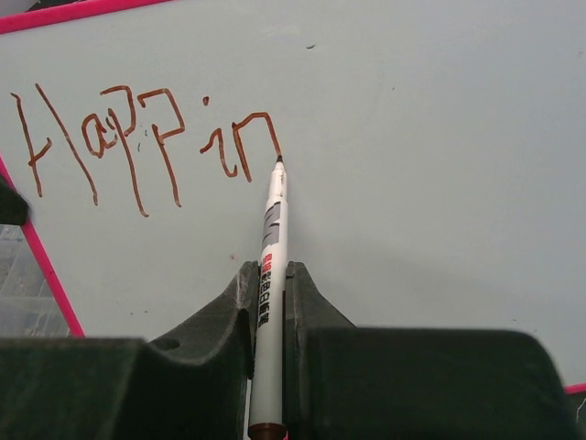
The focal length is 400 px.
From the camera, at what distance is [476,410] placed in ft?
0.102

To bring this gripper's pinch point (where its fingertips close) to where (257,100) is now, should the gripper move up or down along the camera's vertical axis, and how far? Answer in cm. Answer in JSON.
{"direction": "up", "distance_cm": 7.4}

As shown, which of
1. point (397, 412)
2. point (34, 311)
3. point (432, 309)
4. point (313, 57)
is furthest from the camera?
point (34, 311)

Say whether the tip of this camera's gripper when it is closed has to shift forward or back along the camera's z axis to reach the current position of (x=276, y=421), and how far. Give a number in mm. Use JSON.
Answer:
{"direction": "back", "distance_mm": 58}

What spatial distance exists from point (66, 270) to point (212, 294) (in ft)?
0.258

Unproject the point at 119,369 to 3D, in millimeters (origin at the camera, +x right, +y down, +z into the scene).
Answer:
(-15, 13, 33)

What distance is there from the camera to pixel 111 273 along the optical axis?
213 mm

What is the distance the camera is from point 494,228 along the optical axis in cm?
21.2

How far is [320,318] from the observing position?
88mm

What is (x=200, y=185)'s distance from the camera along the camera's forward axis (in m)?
0.198

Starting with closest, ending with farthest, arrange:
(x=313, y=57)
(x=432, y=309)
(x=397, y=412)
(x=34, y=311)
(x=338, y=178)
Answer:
(x=397, y=412)
(x=313, y=57)
(x=338, y=178)
(x=432, y=309)
(x=34, y=311)

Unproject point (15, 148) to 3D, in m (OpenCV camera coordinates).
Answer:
(-0.132, -0.034, 0.187)

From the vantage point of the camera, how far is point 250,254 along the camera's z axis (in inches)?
8.38

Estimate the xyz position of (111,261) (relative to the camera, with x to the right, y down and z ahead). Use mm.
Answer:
(-97, 22, 210)

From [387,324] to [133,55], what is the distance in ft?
0.640

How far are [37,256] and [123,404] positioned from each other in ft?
0.700

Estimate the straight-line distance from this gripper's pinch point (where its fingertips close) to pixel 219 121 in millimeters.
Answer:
80

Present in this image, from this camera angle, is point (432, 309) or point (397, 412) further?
point (432, 309)

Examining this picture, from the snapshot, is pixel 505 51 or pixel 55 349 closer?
pixel 55 349

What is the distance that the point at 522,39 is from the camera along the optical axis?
180 millimetres

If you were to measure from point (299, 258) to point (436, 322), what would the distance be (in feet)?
0.305

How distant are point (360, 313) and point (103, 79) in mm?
180

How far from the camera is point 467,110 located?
0.623 ft

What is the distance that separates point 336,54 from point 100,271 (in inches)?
6.43

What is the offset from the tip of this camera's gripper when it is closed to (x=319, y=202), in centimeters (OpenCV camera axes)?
(2.1, -2.8, 5.4)

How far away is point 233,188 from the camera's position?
0.199 metres

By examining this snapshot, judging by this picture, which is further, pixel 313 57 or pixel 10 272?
pixel 10 272
